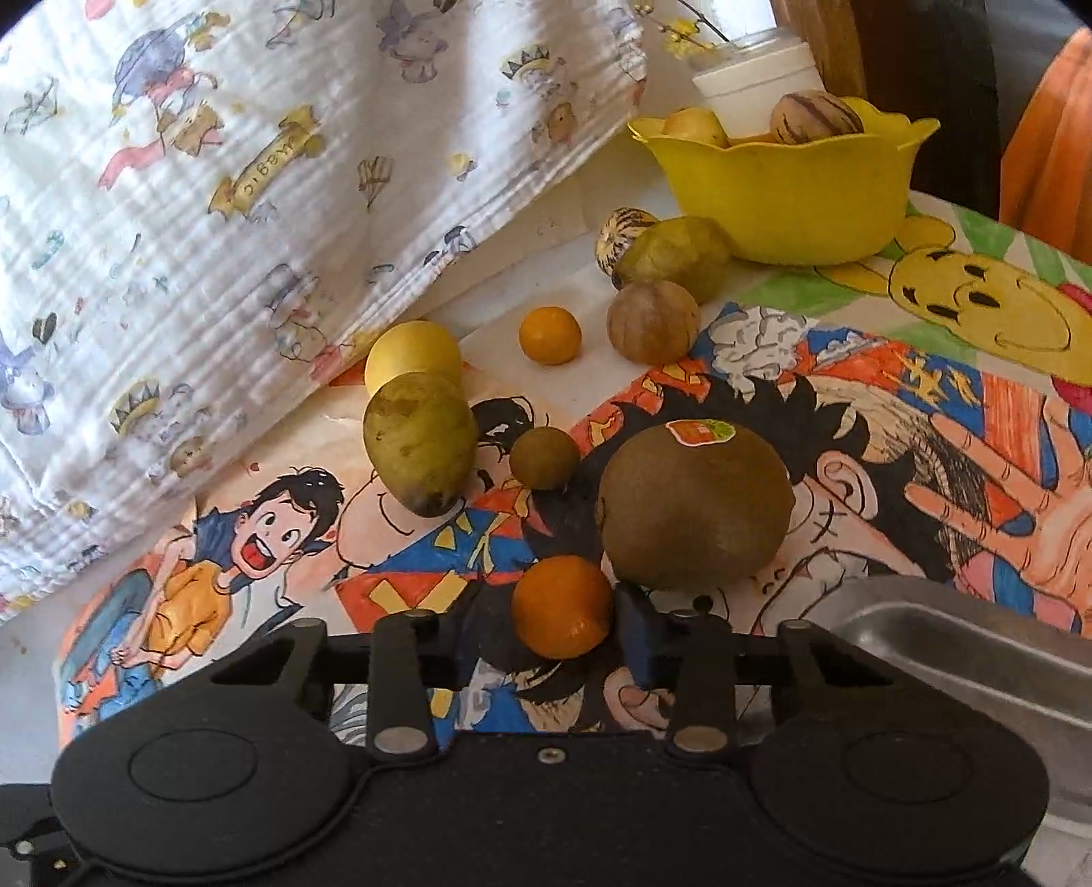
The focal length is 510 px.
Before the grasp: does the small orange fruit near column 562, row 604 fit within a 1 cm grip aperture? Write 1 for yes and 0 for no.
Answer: 0
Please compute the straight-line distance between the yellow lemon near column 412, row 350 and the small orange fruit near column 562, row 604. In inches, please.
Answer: They're about 6.5 in apart.
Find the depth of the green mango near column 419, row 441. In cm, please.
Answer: Somewhere near 19.8 cm.
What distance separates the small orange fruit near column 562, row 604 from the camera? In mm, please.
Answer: Its depth is about 145 mm.
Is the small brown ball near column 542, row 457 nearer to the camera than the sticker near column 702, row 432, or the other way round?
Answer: The sticker is nearer the lens.
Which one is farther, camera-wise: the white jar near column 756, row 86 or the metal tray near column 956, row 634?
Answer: The more distant is the white jar.
